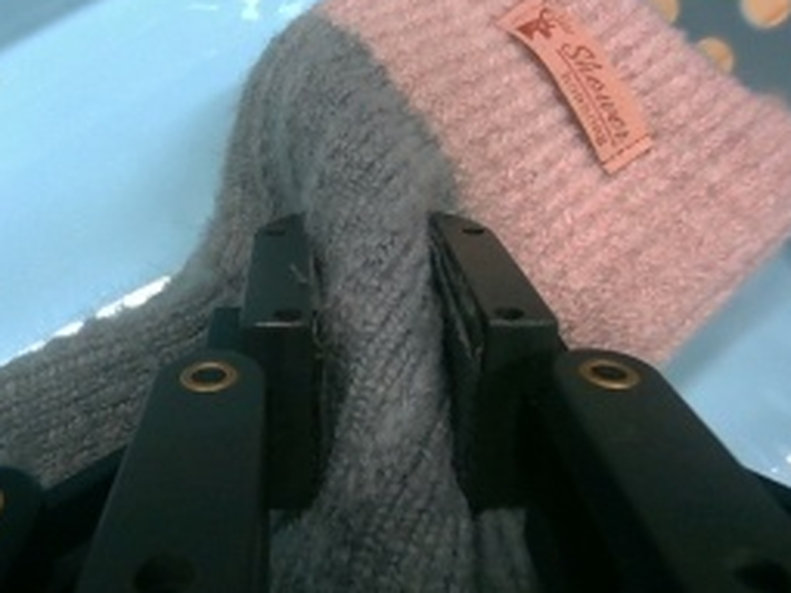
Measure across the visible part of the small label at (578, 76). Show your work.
Real size ≈ 3.8 cm
Opposite edges: (525, 3), (637, 156)
Size in the image = √((637 - 525)² + (156 - 3)²) = 190 px
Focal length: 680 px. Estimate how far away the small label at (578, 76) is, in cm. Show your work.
Distance = focal length × real size / size in the image = 680 × 3.8 / 190 = 13.6 cm
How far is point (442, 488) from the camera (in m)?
0.086
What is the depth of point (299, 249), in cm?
9.9
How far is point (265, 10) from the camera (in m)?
0.161
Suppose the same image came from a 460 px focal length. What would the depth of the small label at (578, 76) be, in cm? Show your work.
Distance = focal length × real size / size in the image = 460 × 3.8 / 190 = 9.2 cm
